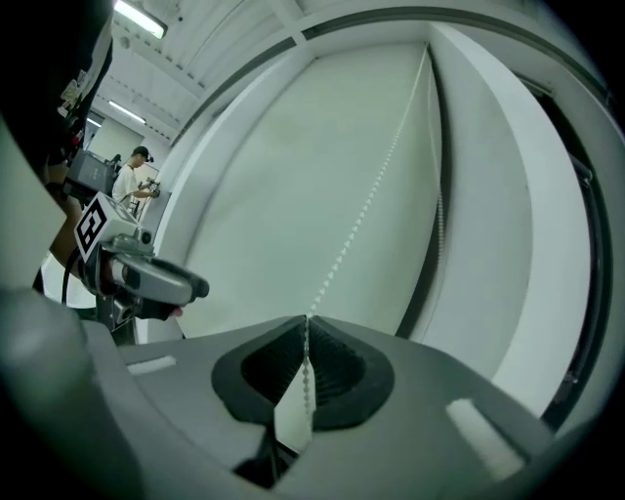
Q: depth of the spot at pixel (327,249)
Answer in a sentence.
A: The distance between the lens and the spot at pixel (327,249) is 263 mm.
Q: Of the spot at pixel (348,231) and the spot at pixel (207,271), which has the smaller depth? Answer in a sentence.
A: Of the two, the spot at pixel (348,231) and the spot at pixel (207,271), the one nearest the camera is the spot at pixel (348,231).
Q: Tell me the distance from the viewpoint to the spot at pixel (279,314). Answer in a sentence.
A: The spot at pixel (279,314) lies at roughly 268 mm from the camera.
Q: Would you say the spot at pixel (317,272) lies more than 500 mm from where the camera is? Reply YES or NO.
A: NO
